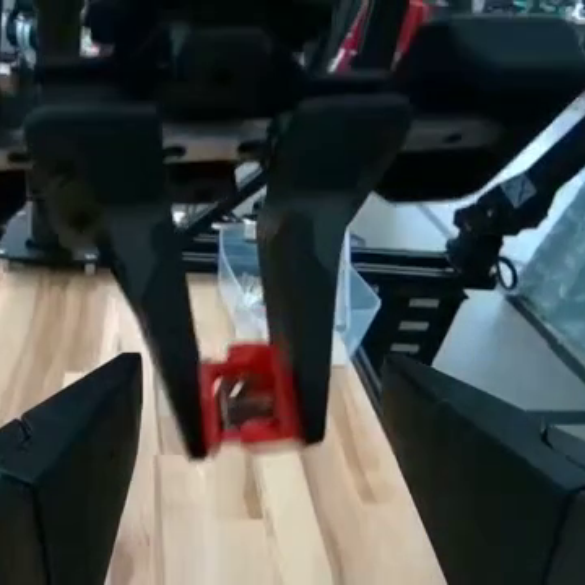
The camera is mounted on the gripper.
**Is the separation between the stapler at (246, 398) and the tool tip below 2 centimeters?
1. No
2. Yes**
2

